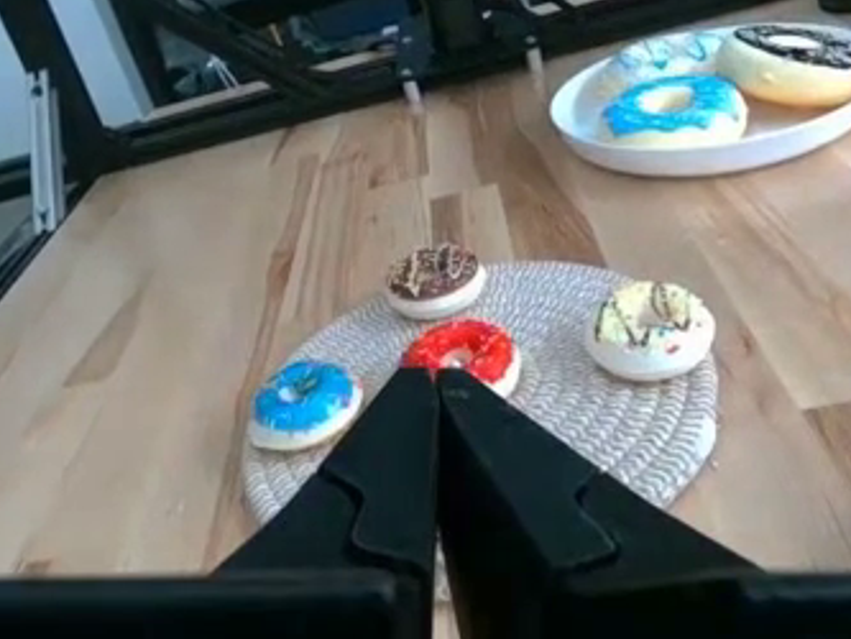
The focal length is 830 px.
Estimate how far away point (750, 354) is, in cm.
32.0
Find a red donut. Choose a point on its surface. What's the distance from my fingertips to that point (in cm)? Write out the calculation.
Where the fingertips would meet: pixel (443, 401), depth ≈ 10.9 cm
Red donut: pixel (468, 343), depth ≈ 33.6 cm
Ahead = object depth - fingertip depth = 33.6 - 10.9 = 22.7 cm
Right of the fingertips ≈ 3.2 cm
Down from the fingertips ≈ 1.6 cm
Distance = √(ahead² + right² + down²) = √(22.7² + 3.2² + 1.6²) = 23.0 cm
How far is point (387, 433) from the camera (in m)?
0.084
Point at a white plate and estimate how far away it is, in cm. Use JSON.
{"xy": [788, 131], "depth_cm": 43.1}
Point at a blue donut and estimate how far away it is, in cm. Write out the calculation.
Pixel: (714, 98)
Opposite edges: (603, 110), (738, 98)
Apparent size = √((738 - 603)² + (110 - 98)²) = 136 px
True size ≈ 7.3 cm
Depth = focal length · true size / apparent size = 830 · 7.3 / 136 = 44.6 cm
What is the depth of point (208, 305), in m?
0.495
